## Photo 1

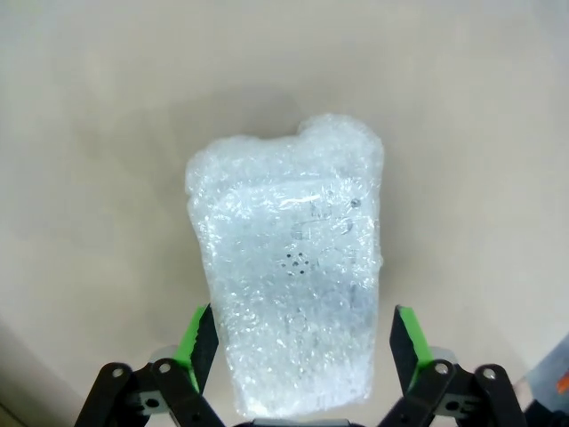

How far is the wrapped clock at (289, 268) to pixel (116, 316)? Close to 13.6 cm.
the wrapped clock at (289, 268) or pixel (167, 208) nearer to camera The nearer one is the wrapped clock at (289, 268).
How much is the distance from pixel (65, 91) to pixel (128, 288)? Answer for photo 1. The distance is about 12.7 cm.
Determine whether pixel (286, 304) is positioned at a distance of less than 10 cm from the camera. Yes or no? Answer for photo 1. no
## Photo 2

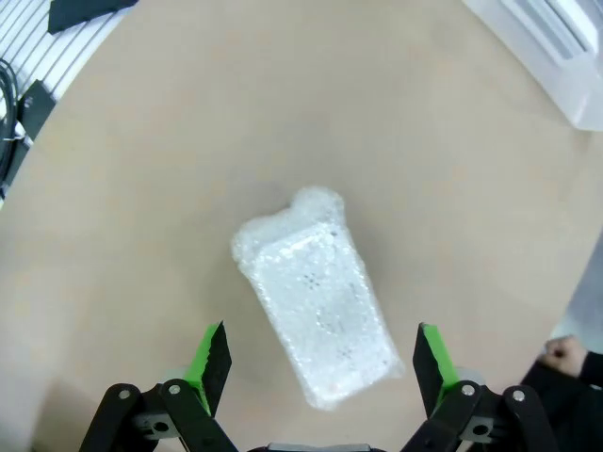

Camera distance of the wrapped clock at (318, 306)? 24.0 cm.
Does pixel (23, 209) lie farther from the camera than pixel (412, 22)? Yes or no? no
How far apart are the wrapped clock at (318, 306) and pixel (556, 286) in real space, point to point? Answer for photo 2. 32.3 cm or so.
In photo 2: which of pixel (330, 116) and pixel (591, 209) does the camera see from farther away The farther one is pixel (591, 209).
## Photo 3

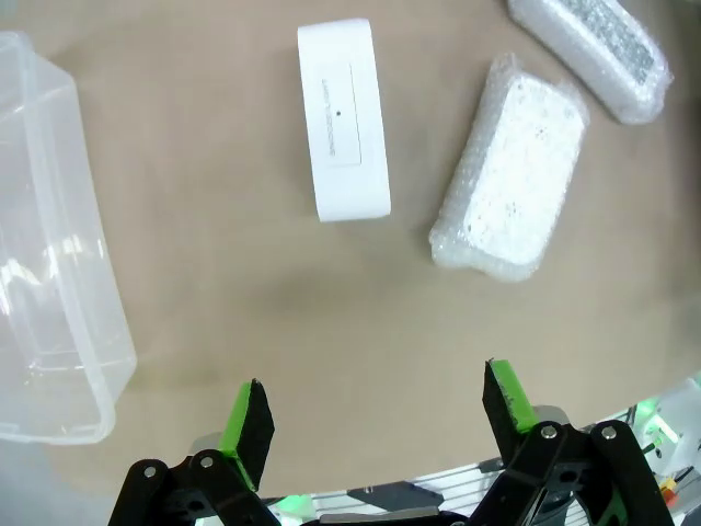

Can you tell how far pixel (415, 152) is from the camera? Its depth is about 30.6 cm.
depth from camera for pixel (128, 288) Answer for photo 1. Close to 18.5 cm.
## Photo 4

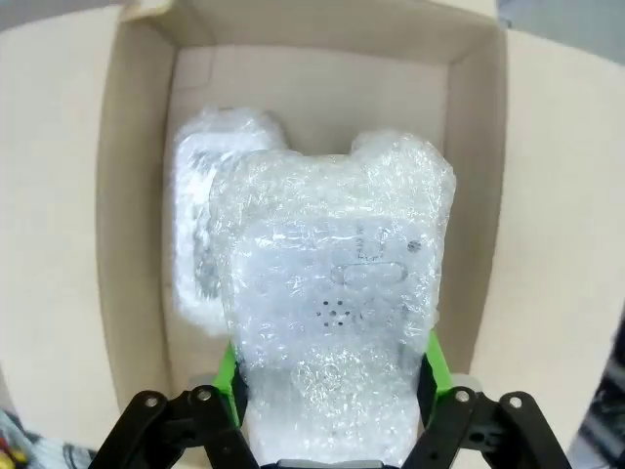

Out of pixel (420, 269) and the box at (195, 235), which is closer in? Should be pixel (420, 269).
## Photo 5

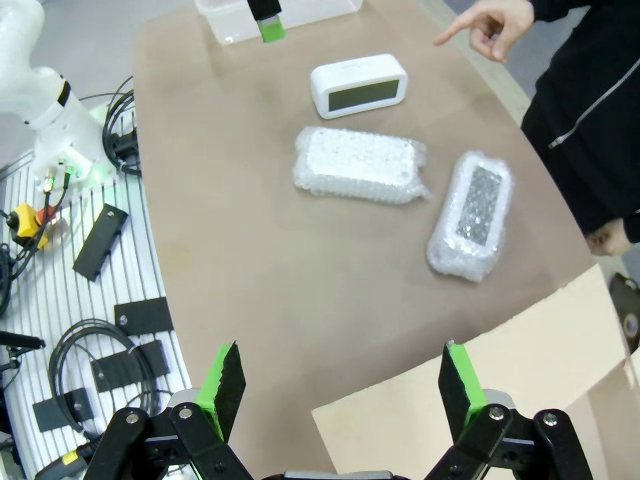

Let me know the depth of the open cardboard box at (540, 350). It's 29.5 cm away.
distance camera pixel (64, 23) That's 203.2 cm.
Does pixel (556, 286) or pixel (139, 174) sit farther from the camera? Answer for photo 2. Probably pixel (556, 286).
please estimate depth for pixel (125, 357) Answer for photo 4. Approximately 24.2 cm.
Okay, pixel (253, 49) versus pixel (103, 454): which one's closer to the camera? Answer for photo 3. I'd say pixel (253, 49).
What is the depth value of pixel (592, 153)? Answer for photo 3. 31.1 cm or so.
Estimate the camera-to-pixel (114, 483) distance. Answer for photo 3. About 37.2 cm.
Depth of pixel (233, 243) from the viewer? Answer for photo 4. About 10.1 cm.
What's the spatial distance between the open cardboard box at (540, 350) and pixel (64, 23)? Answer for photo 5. Somewhere around 351.1 cm.
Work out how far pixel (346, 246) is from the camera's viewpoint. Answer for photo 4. Its depth is about 10.3 cm.
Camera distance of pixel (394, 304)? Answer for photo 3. Maybe 33.4 cm.
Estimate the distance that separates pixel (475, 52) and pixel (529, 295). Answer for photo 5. My estimate is 189.3 cm.
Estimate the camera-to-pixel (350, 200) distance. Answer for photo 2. That's 28.9 cm.
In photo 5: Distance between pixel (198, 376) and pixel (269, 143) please ~33.6 cm
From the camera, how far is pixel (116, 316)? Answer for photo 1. Pixel (116, 316) sits about 19.0 cm away.
